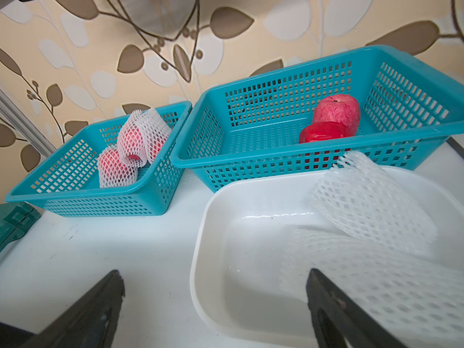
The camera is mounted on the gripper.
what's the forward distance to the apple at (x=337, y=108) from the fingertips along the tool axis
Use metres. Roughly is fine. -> ~0.25 m
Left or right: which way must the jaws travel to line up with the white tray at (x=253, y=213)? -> right
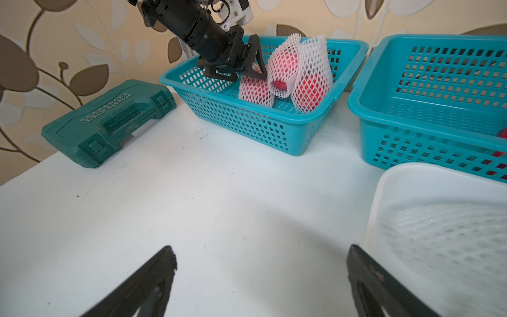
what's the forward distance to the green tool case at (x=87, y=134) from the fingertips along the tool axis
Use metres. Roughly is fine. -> ~0.28 m
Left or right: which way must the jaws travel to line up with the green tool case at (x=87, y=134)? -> left
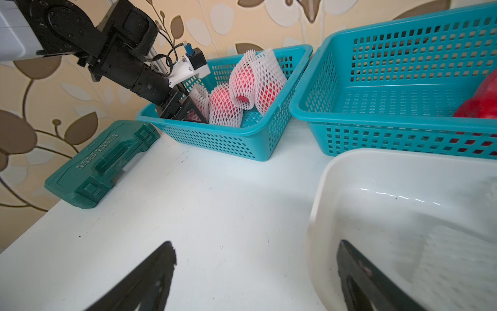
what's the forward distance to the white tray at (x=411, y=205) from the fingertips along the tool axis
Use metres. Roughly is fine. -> ~0.10 m
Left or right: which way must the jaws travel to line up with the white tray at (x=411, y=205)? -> right
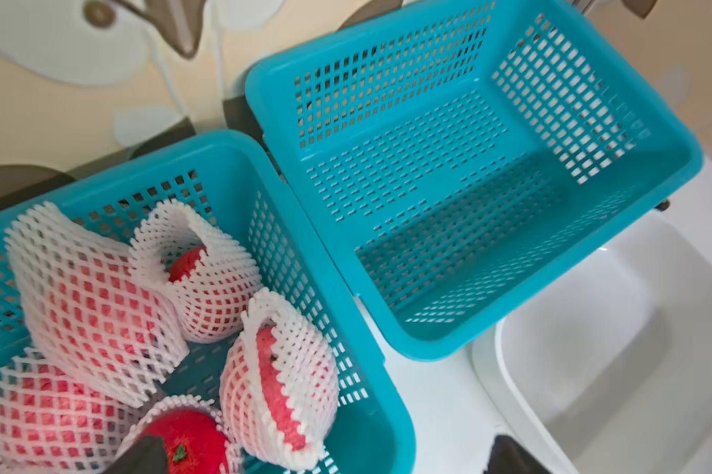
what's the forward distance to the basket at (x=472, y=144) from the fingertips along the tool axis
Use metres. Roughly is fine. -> ~0.37 m
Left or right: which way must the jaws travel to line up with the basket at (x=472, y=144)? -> right
